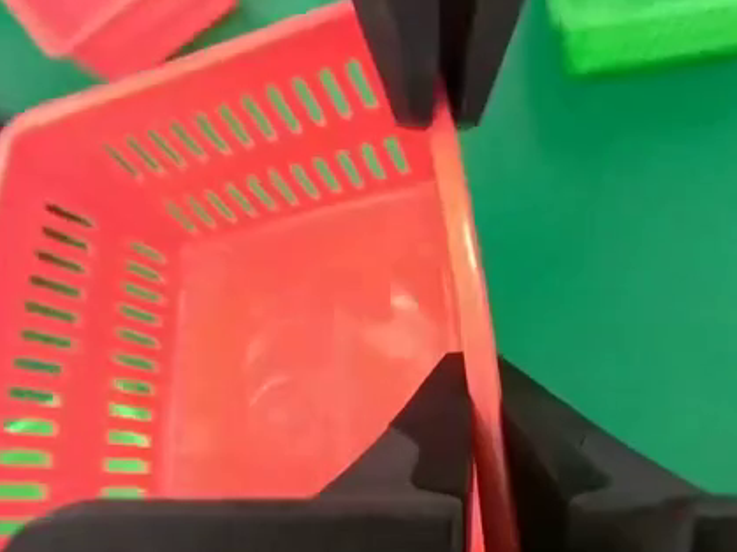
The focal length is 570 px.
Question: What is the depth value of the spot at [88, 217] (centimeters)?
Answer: 18.7 centimeters

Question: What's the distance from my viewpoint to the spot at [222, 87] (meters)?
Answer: 0.164 meters

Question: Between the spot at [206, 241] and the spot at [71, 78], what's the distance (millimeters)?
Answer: 236 millimeters

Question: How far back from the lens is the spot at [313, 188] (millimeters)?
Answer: 195 millimeters

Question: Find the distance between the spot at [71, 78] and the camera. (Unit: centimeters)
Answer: 37.6 centimeters

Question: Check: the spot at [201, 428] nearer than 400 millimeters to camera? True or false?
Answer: true

